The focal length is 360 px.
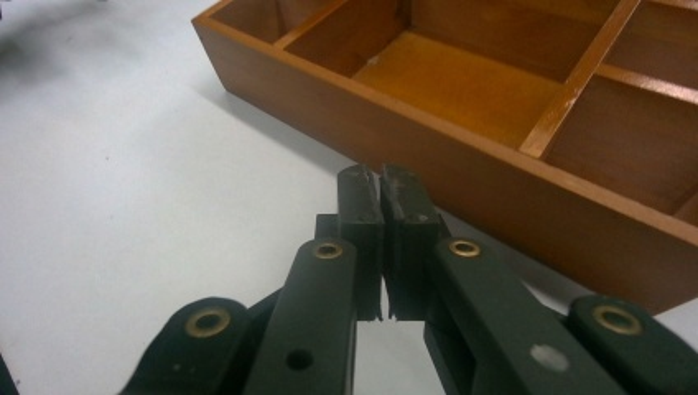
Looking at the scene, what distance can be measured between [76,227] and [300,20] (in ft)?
0.59

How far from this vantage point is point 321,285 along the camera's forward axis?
2.49 inches

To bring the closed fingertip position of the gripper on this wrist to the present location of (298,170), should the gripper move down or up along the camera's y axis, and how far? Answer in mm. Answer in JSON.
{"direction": "up", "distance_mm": 21}

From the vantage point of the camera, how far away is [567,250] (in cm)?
13.8

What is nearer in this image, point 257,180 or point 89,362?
point 89,362

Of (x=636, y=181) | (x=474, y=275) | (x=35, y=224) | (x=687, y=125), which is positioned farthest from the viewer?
(x=35, y=224)

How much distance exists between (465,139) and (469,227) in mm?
53

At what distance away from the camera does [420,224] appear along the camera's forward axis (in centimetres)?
7.6

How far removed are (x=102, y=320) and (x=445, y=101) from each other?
209mm

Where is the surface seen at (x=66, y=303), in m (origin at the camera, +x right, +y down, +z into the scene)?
(-0.131, 0.050, 0.165)

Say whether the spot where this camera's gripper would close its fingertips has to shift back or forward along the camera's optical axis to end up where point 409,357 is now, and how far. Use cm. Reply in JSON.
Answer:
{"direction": "forward", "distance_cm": 2.7}

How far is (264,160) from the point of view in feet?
0.67

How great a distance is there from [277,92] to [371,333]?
13.3 centimetres

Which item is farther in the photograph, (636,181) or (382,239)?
(636,181)

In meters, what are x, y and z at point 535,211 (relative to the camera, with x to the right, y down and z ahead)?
(0.070, 0.005, 0.133)

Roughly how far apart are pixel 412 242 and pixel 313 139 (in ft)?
0.47

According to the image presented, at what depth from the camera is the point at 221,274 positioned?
0.549 ft

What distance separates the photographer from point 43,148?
227 millimetres

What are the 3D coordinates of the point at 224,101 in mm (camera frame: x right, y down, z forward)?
(-83, -64, 238)

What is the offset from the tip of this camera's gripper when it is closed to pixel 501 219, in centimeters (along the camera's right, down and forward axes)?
(5.5, 0.3, 3.8)

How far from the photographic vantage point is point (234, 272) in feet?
0.55

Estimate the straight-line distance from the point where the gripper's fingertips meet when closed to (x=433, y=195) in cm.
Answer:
6.6

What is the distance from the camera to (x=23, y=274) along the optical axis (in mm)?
176

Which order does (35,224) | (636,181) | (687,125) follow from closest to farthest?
(687,125), (636,181), (35,224)

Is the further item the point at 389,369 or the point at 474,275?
the point at 389,369

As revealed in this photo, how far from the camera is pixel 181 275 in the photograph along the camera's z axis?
0.553ft

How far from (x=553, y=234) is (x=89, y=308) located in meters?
0.20
